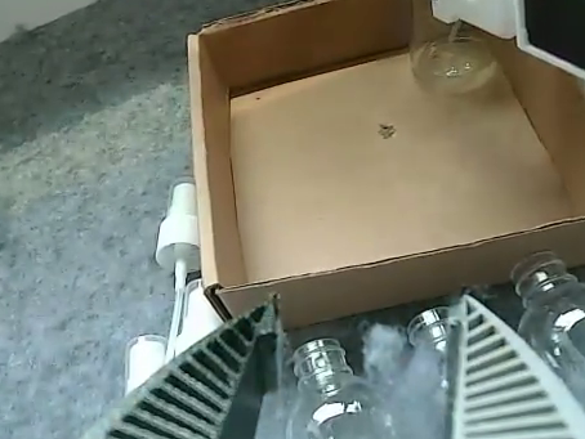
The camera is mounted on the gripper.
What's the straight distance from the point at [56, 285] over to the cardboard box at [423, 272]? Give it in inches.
Best guess: 6.7 in.
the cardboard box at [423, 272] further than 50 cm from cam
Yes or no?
No.
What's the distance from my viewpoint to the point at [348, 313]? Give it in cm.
Approximately 22.5 cm.
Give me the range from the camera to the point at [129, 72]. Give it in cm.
About 35.1 cm.
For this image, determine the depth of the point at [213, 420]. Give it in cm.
It's 9.4 cm away.
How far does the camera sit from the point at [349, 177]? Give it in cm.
That's 26.9 cm.
